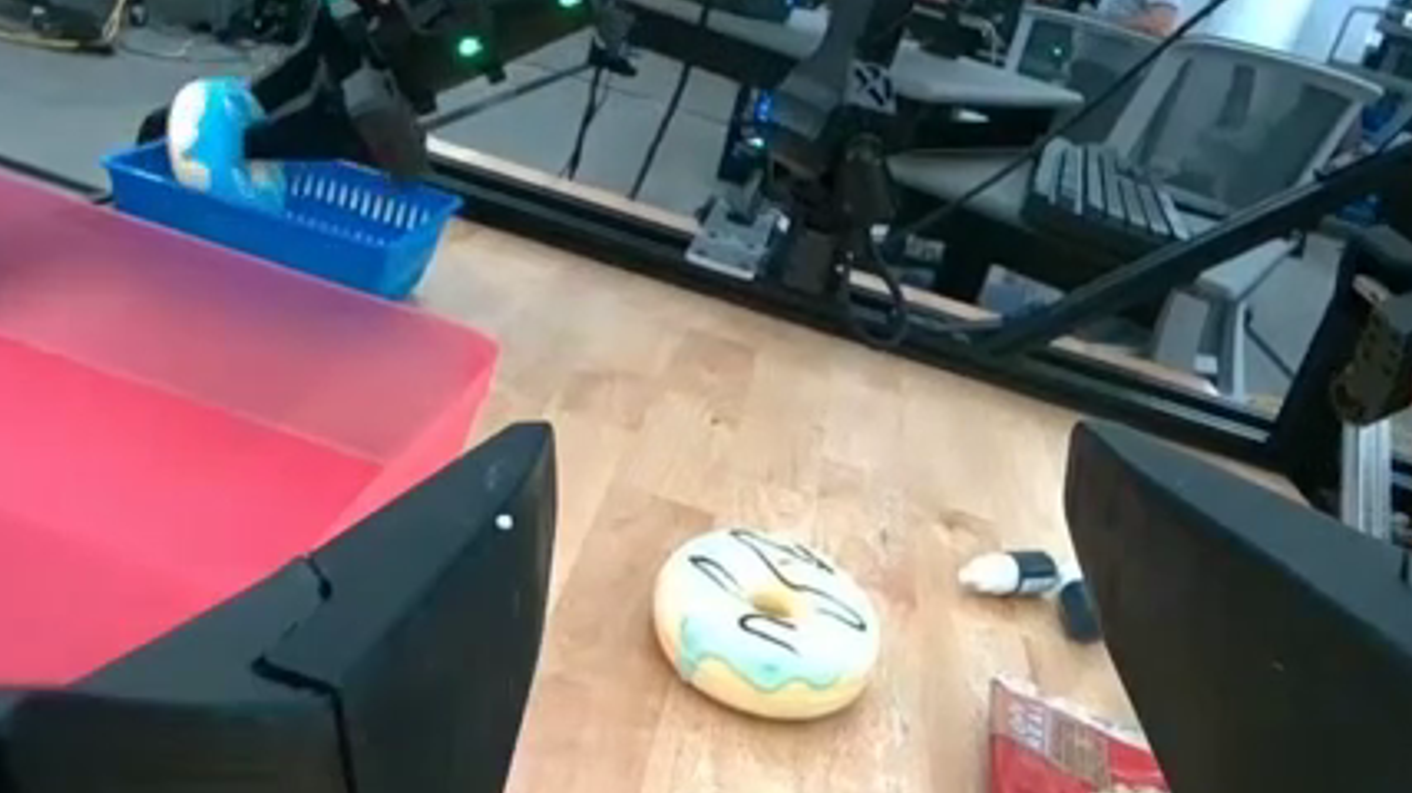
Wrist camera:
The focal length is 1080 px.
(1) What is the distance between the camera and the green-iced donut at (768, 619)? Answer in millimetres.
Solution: 371 millimetres
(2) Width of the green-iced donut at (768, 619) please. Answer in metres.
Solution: 0.082 metres
